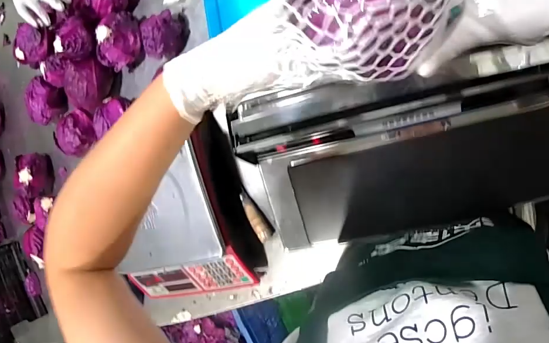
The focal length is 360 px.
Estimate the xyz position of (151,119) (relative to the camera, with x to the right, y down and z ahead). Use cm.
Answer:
(-9.0, -3.6, 24.8)

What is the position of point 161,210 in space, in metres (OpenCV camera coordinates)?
(-0.200, 0.069, 0.612)

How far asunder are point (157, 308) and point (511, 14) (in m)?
0.88

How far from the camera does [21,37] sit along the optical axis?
2.104 feet

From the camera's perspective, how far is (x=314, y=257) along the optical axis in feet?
2.26

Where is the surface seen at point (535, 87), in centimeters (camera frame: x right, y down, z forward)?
(32.7, -10.4, 35.7)

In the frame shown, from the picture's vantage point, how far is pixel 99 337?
0.707ft

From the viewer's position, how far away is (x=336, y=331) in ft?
0.84

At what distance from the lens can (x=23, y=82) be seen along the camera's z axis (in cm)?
92.4

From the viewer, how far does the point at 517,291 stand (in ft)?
0.69

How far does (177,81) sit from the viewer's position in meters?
0.24

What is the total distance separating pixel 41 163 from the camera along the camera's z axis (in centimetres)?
82.3

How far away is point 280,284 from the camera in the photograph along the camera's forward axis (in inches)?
26.96
